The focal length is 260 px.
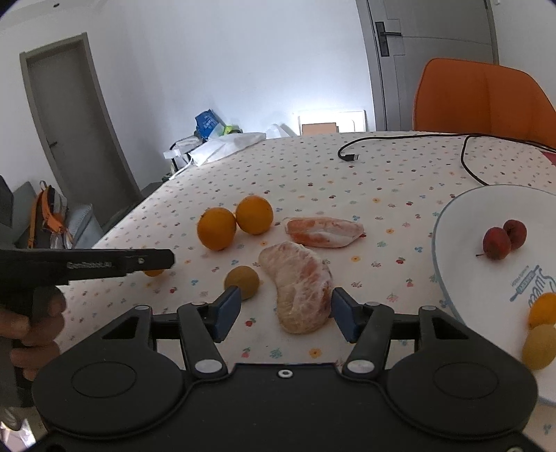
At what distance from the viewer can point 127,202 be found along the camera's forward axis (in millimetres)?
2394

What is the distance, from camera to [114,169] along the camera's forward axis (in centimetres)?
220.1

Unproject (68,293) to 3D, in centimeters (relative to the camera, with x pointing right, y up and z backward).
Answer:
(-28.6, -8.4, -24.4)

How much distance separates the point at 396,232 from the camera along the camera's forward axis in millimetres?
220

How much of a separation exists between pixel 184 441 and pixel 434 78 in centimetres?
75.2

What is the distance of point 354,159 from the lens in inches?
14.21

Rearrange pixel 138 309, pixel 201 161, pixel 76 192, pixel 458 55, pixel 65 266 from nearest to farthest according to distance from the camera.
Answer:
1. pixel 138 309
2. pixel 65 266
3. pixel 201 161
4. pixel 458 55
5. pixel 76 192

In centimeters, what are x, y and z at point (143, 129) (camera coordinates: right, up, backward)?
(-139.8, 98.6, -214.0)

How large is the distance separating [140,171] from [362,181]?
9.202 ft

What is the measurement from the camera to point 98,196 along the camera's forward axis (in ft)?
6.768

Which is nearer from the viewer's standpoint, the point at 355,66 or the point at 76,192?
the point at 355,66

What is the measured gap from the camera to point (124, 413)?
3.5 centimetres

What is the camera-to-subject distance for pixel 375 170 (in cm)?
32.7

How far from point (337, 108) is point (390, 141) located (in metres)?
1.326

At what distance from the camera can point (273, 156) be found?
0.453 metres

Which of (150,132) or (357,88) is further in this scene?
(150,132)

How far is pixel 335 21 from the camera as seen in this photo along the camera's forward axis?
119.0cm

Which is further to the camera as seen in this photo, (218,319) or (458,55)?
(458,55)

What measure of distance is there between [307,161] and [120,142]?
107.61 inches

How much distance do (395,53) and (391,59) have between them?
0.158ft

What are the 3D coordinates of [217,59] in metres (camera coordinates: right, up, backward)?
(-0.504, 1.253, -1.561)

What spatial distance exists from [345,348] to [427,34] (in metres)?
1.717

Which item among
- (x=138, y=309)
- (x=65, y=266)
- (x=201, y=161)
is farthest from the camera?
(x=201, y=161)
